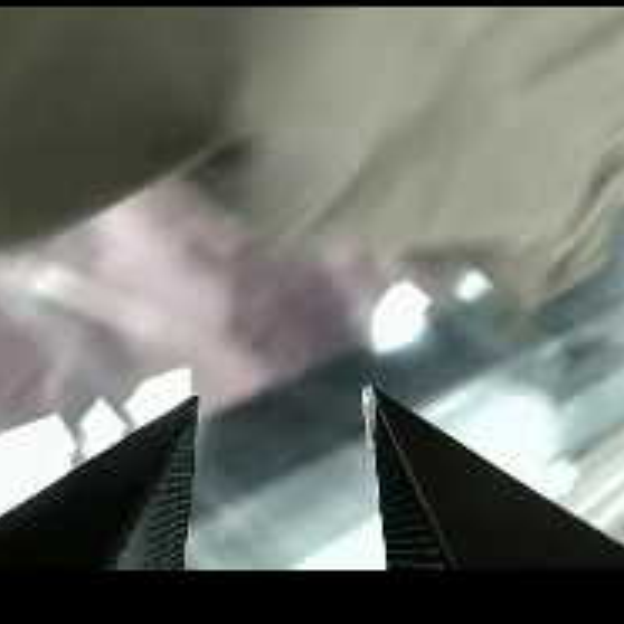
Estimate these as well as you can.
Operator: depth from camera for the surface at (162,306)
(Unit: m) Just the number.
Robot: 0.247
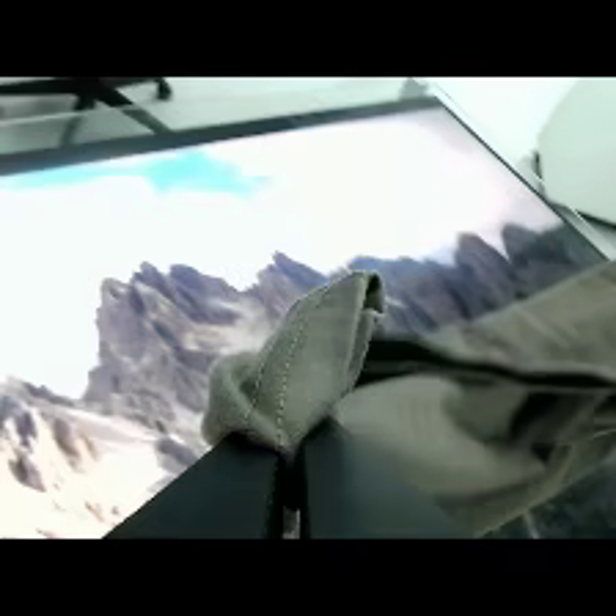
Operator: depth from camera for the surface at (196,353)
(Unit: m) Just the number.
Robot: 0.841
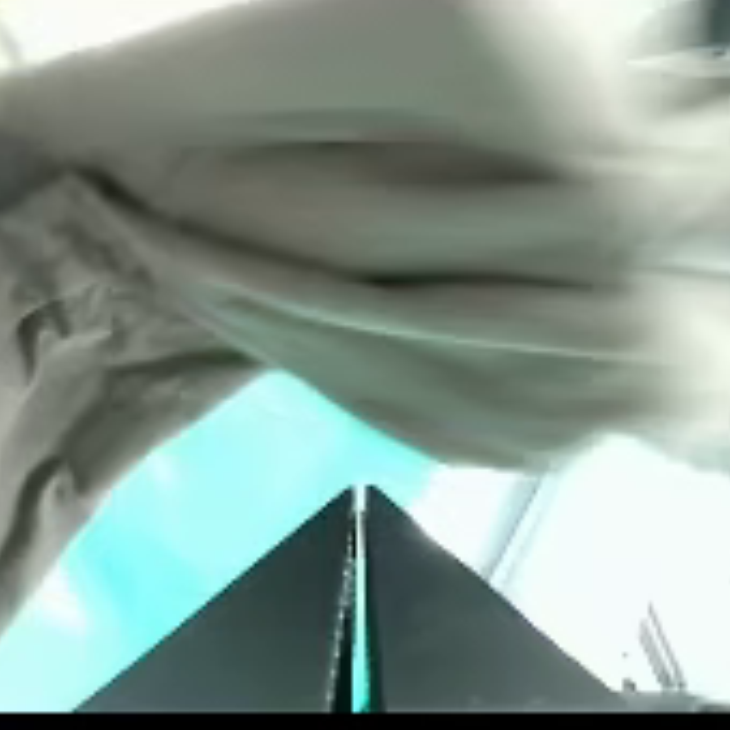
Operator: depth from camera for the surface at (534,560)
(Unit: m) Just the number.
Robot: 0.784
